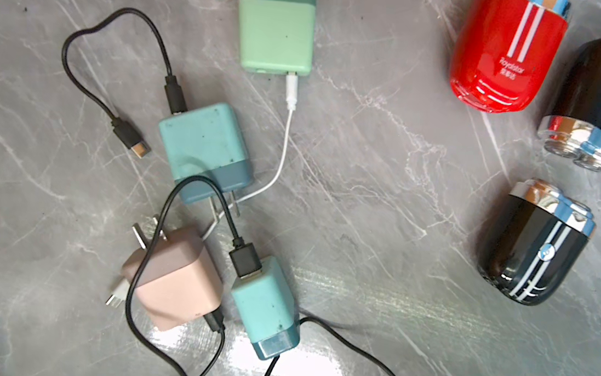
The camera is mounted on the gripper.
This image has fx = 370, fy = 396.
Tell me the distance from the camera to the point at x=189, y=176.
1. 7.9 inches
2. 4.6 inches
1.
At what distance from the camera does the point at x=22, y=68 appear?
1. 4.3 inches
2. 9.0 inches
2.
Given 5 inches, is the point at x=463, y=293 nearer the camera than that?
1. No
2. Yes
1.
Let me know the depth of the point at x=325, y=204.
1. 6.6 inches
2. 3.3 inches
3. 9.5 inches
4. 4.7 inches
3.
Could you work out the distance between the point at x=463, y=293 and the point at x=398, y=132?
1. 7.9 inches
2. 4.6 inches
2.
Tell me the distance from the camera to the point at x=398, y=132.
1. 9.3 inches
2. 18.7 inches
1.
What's the range from the camera to the point at x=10, y=153?
1. 59.0 inches
2. 9.2 inches
3. 17.1 inches
4. 31.8 inches
2.
